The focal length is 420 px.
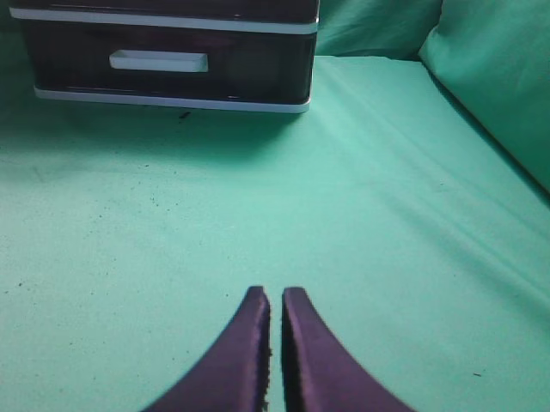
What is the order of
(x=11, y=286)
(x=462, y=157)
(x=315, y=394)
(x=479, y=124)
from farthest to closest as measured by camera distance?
(x=479, y=124)
(x=462, y=157)
(x=11, y=286)
(x=315, y=394)

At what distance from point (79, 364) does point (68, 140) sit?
26.0 cm

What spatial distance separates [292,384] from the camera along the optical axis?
3.46 inches

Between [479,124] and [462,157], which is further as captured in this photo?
[479,124]

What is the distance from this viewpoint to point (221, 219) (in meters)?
0.346

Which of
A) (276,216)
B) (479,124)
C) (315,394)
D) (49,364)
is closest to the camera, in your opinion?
(315,394)

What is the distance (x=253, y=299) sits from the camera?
10.4 cm

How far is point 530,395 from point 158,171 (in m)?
0.327

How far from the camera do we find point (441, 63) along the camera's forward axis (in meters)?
0.588

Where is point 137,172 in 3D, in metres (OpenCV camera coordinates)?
(-0.130, -0.018, 0.392)

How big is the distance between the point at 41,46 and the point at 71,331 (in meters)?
0.347

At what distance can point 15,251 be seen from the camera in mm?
309

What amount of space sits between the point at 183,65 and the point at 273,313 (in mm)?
284

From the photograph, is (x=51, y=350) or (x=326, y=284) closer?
(x=51, y=350)

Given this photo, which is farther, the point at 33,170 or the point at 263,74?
the point at 263,74

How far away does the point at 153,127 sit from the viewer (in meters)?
0.457

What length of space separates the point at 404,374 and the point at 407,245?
109 millimetres

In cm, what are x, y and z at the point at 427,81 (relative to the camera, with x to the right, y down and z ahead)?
(20.8, -15.2, 58.6)

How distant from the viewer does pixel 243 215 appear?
1.147ft

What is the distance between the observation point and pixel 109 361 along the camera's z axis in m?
0.245

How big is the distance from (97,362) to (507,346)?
248 millimetres

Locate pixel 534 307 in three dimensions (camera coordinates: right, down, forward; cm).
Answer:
(17.6, 8.0, 28.9)

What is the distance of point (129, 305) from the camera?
0.906ft
